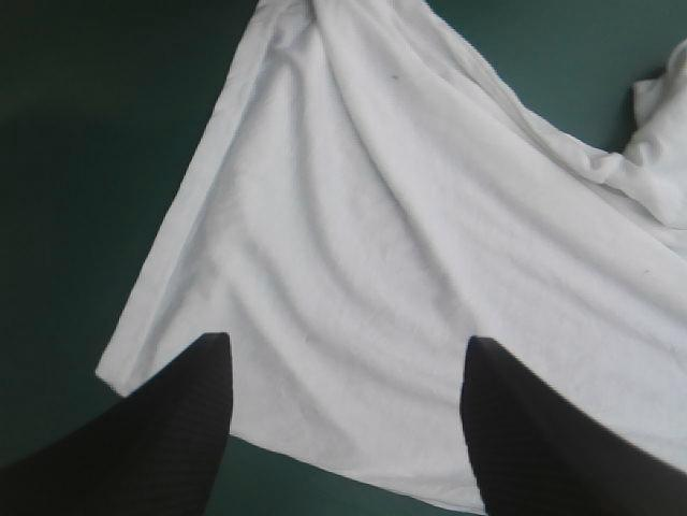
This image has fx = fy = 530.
**How far from the camera would you say the white T-shirt at x=408, y=247 is, in centimetres? Tell me briefly.**
Maybe 36.0 centimetres.

**Does the sleeve at x=660, y=140 lie beyond 80 centimetres of the camera? Yes or no?**
no

**What's the range from the camera to the spot at x=506, y=205, in centimetres? Tell me briefly.**
37.0 centimetres or so.

**The spot at x=367, y=290 is how far from the camera, in centimetres? Tell me briefly.**
About 35.3 centimetres from the camera.

**Give the depth of the spot at x=534, y=185 relative to the camera. Answer in centimetres. Tell me briefly.**
Its depth is about 37.2 centimetres.

